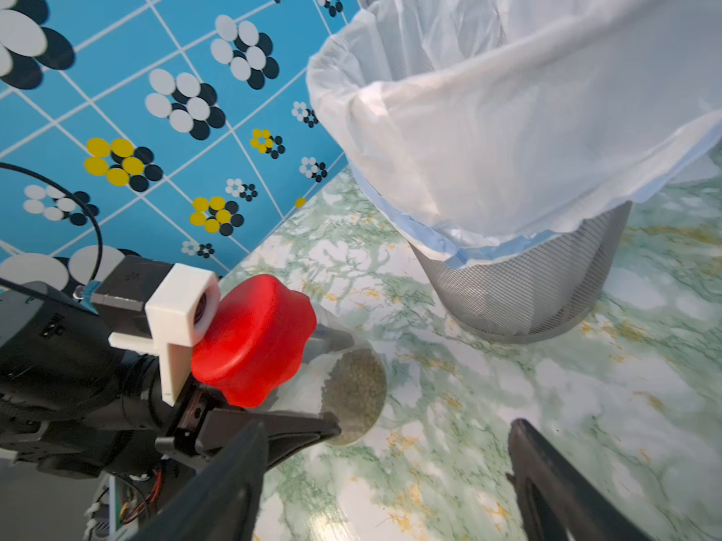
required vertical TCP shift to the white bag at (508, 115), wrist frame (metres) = up: 0.083
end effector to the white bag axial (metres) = 0.076
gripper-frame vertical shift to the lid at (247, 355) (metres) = down: 0.025
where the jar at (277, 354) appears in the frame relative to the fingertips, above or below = above
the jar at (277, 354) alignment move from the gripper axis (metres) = left: 0.060, down: 0.032
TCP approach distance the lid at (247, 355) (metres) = 0.061
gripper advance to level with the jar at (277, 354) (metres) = 0.070
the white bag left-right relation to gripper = right
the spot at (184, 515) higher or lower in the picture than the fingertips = lower
